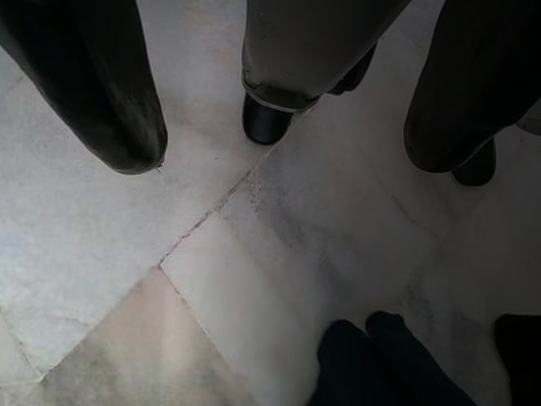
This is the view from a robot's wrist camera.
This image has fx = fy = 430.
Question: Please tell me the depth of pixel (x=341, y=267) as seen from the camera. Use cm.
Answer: About 60.2 centimetres.

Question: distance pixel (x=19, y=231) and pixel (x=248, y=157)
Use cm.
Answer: Looks like 32.5 centimetres.

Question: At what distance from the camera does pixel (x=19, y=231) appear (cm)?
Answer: That's 58.5 centimetres.

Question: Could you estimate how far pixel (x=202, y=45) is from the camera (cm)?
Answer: Around 59.8 centimetres.

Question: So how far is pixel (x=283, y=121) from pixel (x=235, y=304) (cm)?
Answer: Estimated: 25.8 centimetres.

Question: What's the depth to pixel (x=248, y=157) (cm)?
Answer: It's roughly 60.0 centimetres from the lens.

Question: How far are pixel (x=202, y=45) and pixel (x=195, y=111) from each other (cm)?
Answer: My estimate is 9.5 centimetres.

